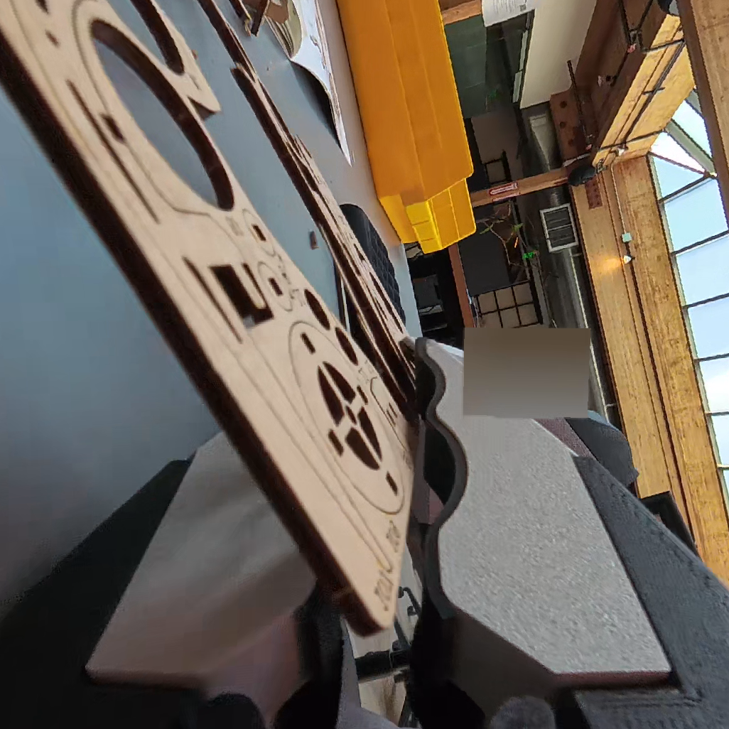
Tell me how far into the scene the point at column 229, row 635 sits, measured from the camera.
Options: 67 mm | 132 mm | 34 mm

67 mm

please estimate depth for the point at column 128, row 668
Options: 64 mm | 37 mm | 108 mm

64 mm

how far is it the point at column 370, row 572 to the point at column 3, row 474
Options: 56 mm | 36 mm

56 mm

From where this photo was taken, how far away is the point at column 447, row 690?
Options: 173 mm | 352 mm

173 mm

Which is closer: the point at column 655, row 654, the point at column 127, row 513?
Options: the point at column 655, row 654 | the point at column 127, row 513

the point at column 655, row 654

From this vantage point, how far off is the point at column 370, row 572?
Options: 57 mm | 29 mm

57 mm

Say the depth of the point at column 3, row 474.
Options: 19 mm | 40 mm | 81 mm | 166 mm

81 mm

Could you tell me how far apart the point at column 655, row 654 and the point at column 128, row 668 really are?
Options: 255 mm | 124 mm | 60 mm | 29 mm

60 mm

